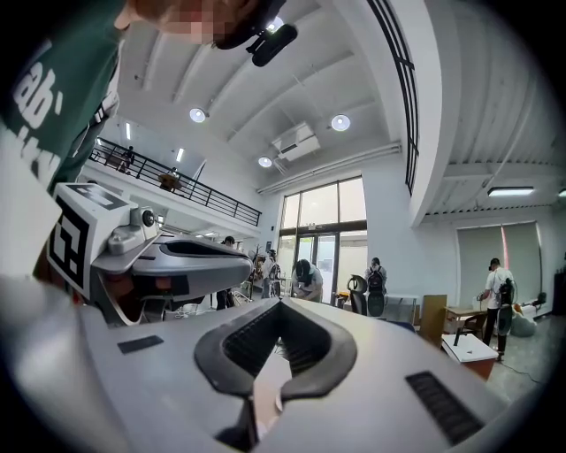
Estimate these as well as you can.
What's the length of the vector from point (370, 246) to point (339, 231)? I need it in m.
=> approximately 1.12m
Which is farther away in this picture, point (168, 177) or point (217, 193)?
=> point (217, 193)
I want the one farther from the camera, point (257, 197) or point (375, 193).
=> point (257, 197)
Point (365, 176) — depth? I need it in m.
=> approximately 3.66m
